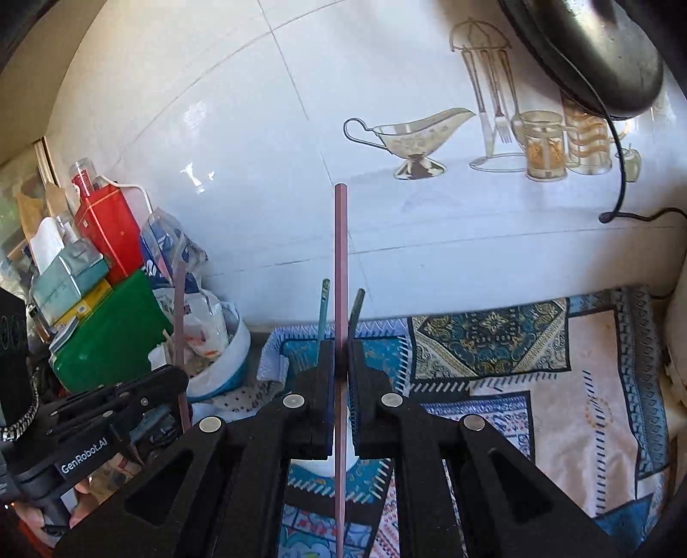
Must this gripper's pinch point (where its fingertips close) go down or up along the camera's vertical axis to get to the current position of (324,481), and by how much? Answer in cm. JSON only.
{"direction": "down", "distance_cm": 20.9}

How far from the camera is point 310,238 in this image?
0.341 m

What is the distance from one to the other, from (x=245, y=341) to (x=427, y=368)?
11.61 inches

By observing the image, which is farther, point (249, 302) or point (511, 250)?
point (249, 302)

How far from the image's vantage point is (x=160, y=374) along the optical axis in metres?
0.139

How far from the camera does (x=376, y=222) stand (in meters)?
0.300

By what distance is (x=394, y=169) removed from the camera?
10.03 inches

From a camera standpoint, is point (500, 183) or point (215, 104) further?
point (215, 104)

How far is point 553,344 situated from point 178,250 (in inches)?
21.42

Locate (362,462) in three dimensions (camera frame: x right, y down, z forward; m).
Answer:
(0.033, 0.220, 0.272)

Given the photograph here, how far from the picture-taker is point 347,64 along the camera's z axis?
0.636 ft

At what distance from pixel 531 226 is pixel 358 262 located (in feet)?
0.735

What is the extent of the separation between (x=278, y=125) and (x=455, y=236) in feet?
0.783

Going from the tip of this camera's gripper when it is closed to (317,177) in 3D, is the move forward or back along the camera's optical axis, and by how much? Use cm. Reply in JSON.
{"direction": "forward", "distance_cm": 15.5}

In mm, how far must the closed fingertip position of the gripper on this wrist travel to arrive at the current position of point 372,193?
206

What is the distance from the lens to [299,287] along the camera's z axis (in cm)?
40.3

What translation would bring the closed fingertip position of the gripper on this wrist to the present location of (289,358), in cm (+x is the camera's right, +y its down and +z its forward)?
(-8.5, 9.7, 32.8)

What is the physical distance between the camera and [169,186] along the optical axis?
34.8cm

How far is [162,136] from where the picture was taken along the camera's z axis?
292mm

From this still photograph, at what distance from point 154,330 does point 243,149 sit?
0.388 metres

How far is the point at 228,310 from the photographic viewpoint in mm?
427

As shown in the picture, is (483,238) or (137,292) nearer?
(483,238)

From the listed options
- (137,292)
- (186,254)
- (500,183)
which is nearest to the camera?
(500,183)

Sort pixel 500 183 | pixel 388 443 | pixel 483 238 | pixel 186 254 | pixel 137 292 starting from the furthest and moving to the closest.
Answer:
1. pixel 137 292
2. pixel 186 254
3. pixel 483 238
4. pixel 500 183
5. pixel 388 443

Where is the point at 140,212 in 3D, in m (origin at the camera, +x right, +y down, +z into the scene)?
(-0.385, -0.140, 0.404)

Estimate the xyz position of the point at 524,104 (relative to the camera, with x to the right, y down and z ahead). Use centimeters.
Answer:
(18.3, -17.5, 16.2)

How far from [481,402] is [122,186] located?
698 mm
